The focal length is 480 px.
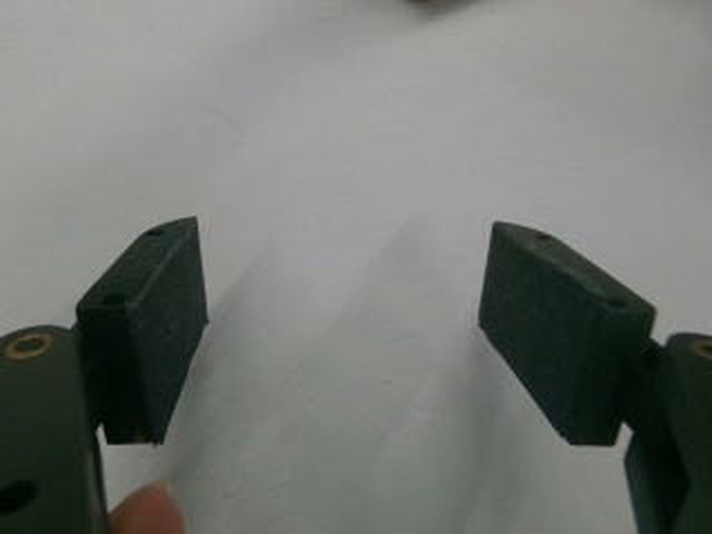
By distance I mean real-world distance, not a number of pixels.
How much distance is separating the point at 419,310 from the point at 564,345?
0.151 feet

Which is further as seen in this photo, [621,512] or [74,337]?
[621,512]

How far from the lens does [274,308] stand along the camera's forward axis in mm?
119

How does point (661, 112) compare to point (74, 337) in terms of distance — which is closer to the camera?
point (74, 337)

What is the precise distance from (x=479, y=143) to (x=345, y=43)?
0.06 metres

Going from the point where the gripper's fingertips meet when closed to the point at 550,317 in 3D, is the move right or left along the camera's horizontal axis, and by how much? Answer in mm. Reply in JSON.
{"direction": "right", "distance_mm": 38}

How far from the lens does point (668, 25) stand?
18.5cm

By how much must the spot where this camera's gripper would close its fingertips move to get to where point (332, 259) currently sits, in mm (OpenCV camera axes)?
(-1, 3, 19)

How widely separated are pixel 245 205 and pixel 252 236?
10 millimetres

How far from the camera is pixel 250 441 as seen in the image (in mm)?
105

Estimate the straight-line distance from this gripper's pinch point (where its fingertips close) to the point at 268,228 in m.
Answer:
0.03

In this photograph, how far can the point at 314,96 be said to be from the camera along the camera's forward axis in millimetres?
150

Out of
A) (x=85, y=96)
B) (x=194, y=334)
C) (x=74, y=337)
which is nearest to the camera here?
(x=74, y=337)

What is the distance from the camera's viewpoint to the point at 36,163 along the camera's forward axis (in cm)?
12.7

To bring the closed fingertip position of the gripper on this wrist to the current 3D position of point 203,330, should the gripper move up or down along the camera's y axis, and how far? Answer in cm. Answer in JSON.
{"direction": "down", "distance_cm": 2.0}

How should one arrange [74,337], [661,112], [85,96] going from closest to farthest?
[74,337] < [85,96] < [661,112]

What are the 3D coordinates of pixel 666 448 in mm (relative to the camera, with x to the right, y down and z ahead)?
(40, 24, 67)

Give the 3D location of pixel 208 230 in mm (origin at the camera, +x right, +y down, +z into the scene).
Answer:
(-39, -10, 126)

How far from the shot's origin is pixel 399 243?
0.13 m

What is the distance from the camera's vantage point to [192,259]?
96 mm

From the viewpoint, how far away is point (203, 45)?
0.503ft

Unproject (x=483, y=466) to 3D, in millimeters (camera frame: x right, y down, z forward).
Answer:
(28, 44, 110)

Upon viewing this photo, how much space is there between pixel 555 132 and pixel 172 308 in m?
0.13

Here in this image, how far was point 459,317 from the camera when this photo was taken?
0.12 meters

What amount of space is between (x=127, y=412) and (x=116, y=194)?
0.246ft

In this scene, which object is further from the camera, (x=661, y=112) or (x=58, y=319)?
(x=661, y=112)
